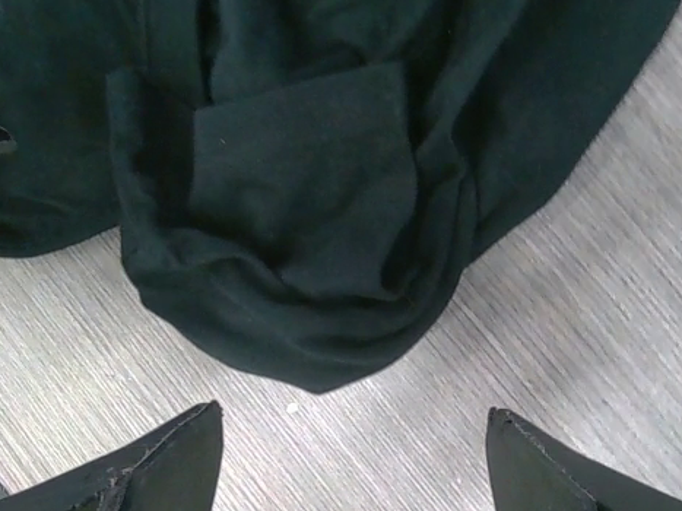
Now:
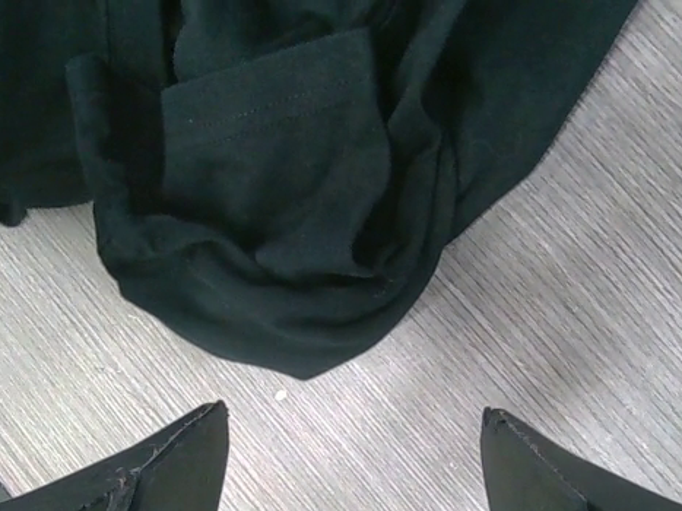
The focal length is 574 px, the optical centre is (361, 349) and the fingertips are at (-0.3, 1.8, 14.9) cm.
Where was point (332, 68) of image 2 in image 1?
[365, 99]
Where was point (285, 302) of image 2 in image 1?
[308, 320]
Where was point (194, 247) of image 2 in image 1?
[220, 262]
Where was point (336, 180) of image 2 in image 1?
[363, 204]
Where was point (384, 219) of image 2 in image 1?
[407, 244]
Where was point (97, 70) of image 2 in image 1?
[136, 84]
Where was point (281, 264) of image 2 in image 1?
[306, 284]
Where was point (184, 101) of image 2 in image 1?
[218, 122]
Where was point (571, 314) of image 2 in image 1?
[581, 340]
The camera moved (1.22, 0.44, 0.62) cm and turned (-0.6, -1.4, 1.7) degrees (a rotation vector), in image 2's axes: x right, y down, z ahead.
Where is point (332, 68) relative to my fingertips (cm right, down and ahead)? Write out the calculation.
Same point in image 1: (365, 99)
Lens distortion: small
Without the rotation = (365, 99) rotated by (0.6, 1.4, -1.7) degrees = (372, 92)
Disparity in x = 372 - 332 = 40 px
Pixels from centre = 372 - 361 = 11 px
Depth = (focal length * move right - pixels from centre * move ahead) / disparity = (574 * 1.22 - 11 * 0.62) / 40 = (700.28 - 6.82) / 40 = 693.46 / 40 = 17.3 cm
Right of the camera = (x - centre x) * depth / focal length = (332 - 361) * 17.3 / 574 = -0.9 cm
Down from the camera = (y - centre y) * depth / focal length = (68 - 349) * 17.3 / 574 = -8.5 cm
From the fingertips = (right, down, depth) - fingertips = (-0.9, -8.5, 17.3) - (-0.3, 1.8, 14.9) = (-0.6, -10.3, 2.4) cm
If I closed now, would that point be between the fingertips? no
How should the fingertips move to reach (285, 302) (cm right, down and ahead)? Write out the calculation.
Same point in image 1: (308, 320)
Lens distortion: small
Without the rotation = (308, 320) rotated by (0.6, 1.4, -1.7) degrees = (321, 315)
Disparity in x = 321 - 285 = 36 px
Pixels from centre = 321 - 361 = -40 px
Depth = (focal length * move right - pixels from centre * move ahead) / disparity = (574 * 1.22 - (-40) * 0.62) / 36 = (700.28 - (-24.8)) / 36 = 725.08 / 36 = 20.1 cm
Right of the camera = (x - centre x) * depth / focal length = (285 - 361) * 20.1 / 574 = -2.7 cm
Down from the camera = (y - centre y) * depth / focal length = (302 - 349) * 20.1 / 574 = -1.6 cm
From the fingertips = (right, down, depth) - fingertips = (-2.7, -1.6, 20.1) - (-0.3, 1.8, 14.9) = (-2.4, -3.4, 5.2) cm
If I closed now, would that point be between the fingertips? no
